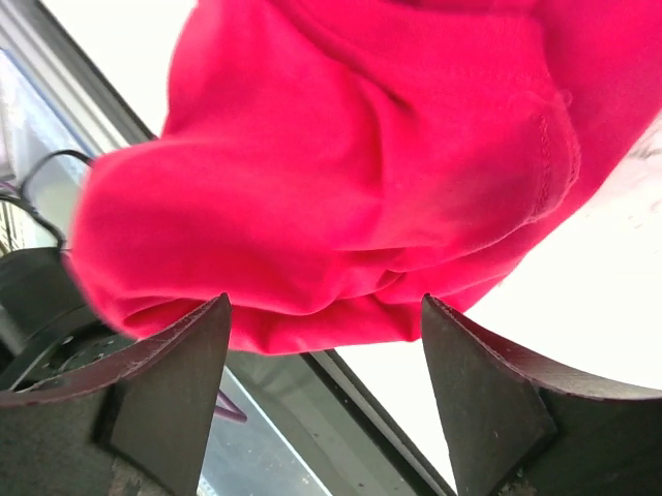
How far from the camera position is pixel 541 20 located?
11.5 centimetres

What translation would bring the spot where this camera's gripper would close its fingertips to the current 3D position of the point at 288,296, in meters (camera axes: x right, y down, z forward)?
(-0.016, 0.000, 0.031)

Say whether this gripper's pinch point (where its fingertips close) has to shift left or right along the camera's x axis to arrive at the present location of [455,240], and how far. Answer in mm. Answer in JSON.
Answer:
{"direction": "right", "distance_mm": 44}

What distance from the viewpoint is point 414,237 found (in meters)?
0.136

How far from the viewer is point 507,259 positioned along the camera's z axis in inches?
5.97

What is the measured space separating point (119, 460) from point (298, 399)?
298mm

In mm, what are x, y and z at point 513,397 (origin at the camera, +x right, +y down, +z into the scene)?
(35, 28, 76)

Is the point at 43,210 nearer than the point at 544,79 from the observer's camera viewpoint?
No

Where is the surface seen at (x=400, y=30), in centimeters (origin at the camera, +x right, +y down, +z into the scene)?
(2.4, -7.3, 13.4)

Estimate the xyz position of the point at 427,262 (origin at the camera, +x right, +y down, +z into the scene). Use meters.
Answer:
(0.040, 0.006, 0.163)

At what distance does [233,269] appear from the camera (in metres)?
0.168

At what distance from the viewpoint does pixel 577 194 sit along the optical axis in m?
0.141

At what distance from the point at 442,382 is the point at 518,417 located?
0.165 feet

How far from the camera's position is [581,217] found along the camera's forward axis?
159 mm

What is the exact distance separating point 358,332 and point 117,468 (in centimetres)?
13.0

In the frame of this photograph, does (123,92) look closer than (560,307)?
No

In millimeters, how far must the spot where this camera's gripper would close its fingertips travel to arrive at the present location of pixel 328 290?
32

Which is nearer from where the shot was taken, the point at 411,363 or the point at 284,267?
the point at 284,267

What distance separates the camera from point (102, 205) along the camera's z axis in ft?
0.496

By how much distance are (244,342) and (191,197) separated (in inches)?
2.89

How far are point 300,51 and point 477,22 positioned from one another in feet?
0.195

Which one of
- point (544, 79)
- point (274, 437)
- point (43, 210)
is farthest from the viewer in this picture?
point (43, 210)

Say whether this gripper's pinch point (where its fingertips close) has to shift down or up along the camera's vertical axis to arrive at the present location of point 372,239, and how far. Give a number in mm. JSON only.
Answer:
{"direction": "up", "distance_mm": 24}

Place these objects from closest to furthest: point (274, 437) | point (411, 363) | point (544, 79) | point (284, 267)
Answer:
point (544, 79) → point (284, 267) → point (411, 363) → point (274, 437)

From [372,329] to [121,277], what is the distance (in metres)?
0.109

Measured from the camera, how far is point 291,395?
1.173 feet

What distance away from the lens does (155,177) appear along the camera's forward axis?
15.0 cm
